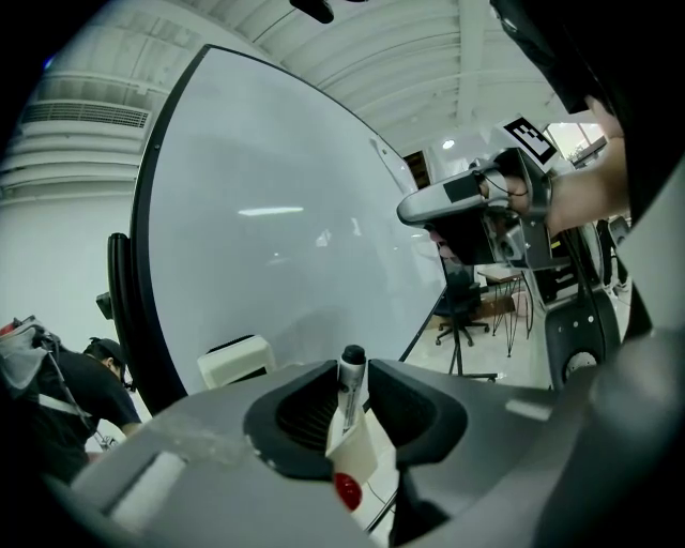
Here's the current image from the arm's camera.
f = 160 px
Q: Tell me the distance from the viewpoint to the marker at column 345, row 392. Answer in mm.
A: 97 millimeters
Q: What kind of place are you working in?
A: You are in an indoor workspace with white walls and a large whiteboard.
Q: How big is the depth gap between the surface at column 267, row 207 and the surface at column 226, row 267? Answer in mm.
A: 45 millimeters
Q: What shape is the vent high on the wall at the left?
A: A long, slatted rectangle
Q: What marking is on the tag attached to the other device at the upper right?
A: A black and white square-coded pattern
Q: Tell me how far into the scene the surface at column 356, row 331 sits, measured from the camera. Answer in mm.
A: 265 millimeters
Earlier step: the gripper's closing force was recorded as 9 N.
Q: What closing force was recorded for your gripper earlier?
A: Your gripper's closing force was recorded as 9 N.
